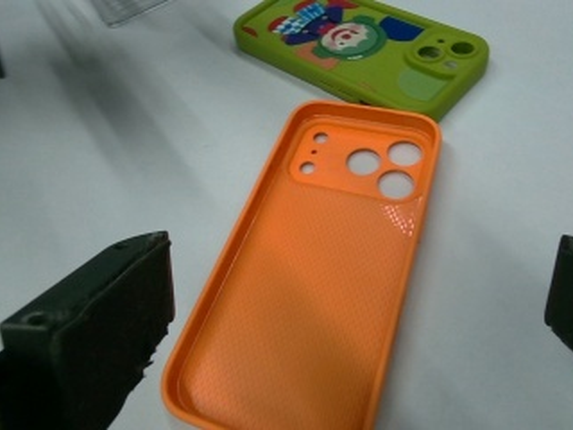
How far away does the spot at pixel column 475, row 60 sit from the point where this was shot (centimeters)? 19.9 cm
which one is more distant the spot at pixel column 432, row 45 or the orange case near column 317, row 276 the spot at pixel column 432, row 45
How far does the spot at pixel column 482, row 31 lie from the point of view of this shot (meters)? 0.231 m
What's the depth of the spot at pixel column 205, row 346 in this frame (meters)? 0.155 m
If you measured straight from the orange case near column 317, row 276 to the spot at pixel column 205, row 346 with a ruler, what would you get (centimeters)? 5.2 cm
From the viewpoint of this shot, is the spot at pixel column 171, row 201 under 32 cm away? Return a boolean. true
